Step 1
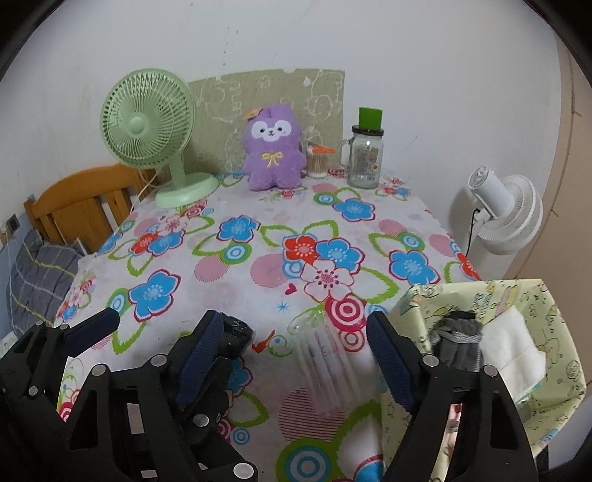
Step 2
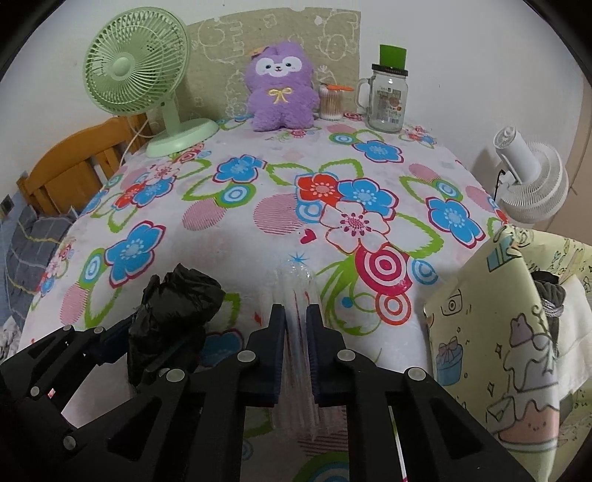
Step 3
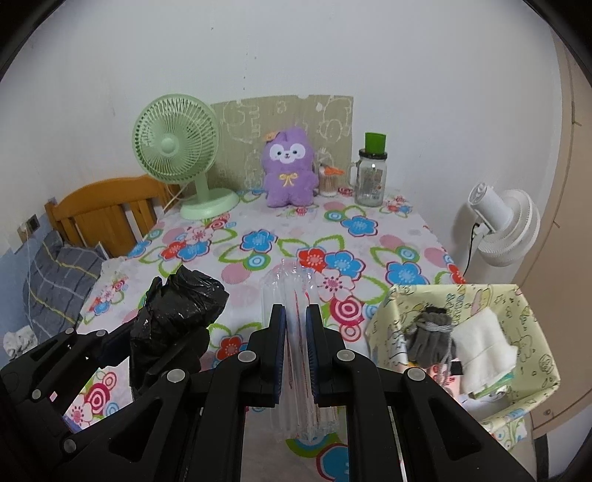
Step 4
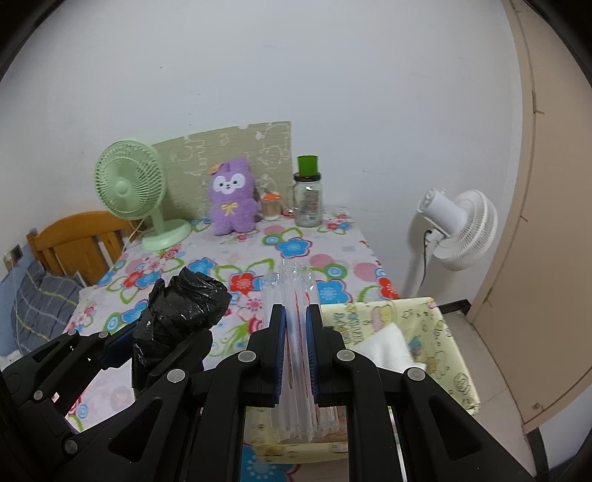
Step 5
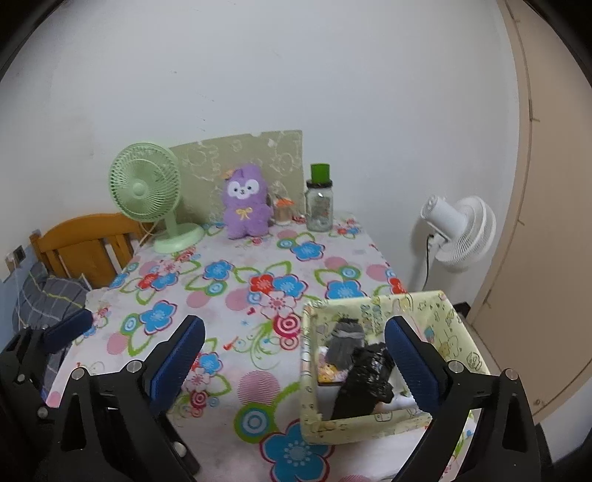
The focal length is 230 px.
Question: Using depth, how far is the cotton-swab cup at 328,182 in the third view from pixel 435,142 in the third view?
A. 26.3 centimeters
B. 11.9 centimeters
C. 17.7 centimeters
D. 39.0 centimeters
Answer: D

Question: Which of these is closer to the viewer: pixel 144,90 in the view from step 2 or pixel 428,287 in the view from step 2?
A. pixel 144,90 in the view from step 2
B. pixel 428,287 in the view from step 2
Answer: B

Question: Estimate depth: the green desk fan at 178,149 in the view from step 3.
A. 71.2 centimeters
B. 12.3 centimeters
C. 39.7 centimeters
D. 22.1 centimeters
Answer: C

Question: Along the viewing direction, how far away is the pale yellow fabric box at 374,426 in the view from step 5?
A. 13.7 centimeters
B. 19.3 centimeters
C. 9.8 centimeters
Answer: A

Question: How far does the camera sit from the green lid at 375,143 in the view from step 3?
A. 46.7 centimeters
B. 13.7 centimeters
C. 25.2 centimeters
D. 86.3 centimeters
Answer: A

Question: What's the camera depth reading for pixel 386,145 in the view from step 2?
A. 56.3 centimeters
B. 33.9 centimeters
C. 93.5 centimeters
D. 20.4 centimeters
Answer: B

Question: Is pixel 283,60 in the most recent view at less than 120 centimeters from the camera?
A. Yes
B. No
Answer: A

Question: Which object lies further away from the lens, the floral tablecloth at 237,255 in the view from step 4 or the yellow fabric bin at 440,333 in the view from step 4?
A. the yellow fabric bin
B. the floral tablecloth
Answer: B

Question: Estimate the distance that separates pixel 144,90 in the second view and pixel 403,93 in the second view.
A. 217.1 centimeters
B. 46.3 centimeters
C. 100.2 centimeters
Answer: B

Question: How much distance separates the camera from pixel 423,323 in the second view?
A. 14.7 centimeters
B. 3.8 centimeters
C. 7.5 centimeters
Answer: A

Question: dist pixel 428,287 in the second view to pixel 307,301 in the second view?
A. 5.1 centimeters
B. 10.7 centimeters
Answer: B

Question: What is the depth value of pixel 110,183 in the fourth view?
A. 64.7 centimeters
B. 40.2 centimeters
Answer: B

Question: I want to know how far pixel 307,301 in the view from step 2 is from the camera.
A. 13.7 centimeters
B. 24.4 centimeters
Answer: A

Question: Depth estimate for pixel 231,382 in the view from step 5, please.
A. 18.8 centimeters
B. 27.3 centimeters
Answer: B

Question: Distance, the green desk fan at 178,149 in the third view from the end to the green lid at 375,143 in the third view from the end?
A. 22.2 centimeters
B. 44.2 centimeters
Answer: B

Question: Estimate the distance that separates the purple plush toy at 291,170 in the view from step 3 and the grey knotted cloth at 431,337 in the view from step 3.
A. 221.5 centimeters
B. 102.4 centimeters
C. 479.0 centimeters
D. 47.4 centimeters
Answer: D

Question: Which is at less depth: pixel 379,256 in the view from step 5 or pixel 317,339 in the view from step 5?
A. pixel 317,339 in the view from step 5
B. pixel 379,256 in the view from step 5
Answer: A

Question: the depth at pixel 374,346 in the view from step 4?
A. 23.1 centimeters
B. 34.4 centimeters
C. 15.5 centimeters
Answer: A

